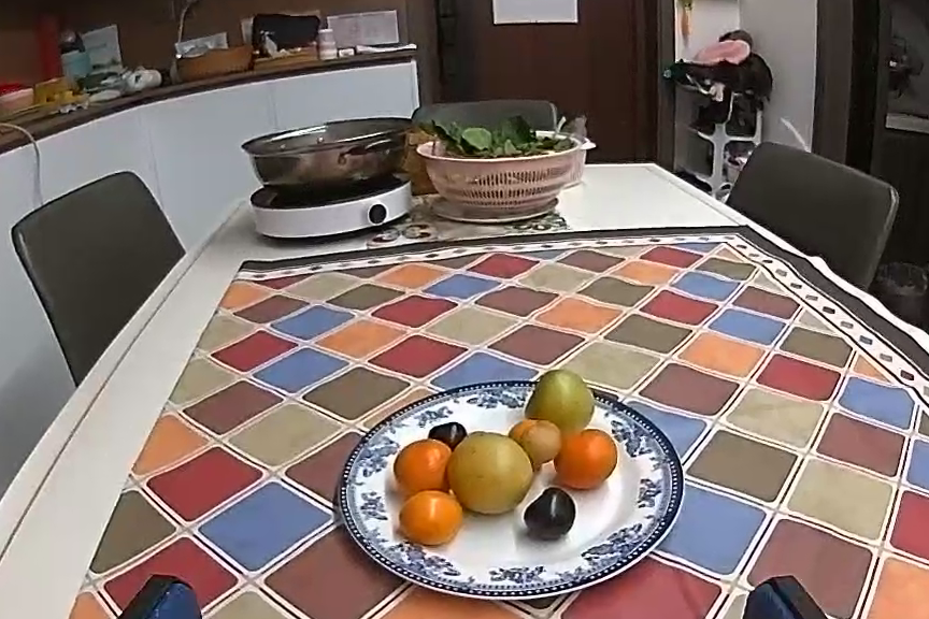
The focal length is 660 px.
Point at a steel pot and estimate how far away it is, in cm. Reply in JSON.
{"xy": [345, 150], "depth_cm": 84.7}
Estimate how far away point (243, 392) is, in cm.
55.9
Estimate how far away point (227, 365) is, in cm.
60.6
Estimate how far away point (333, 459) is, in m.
0.468
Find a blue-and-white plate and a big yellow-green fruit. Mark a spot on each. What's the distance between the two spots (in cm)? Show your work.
Blue-and-white plate: pixel (626, 515), depth ≈ 38.7 cm
Big yellow-green fruit: pixel (488, 476), depth ≈ 38.2 cm
Gap across the image ≈ 8.7 cm
Depth gap = 38.7 - 38.2 = 0.5 cm
Total distance = √(gap across the image² + depth gap²) = √(8.7² + 0.5²) = 8.7 cm
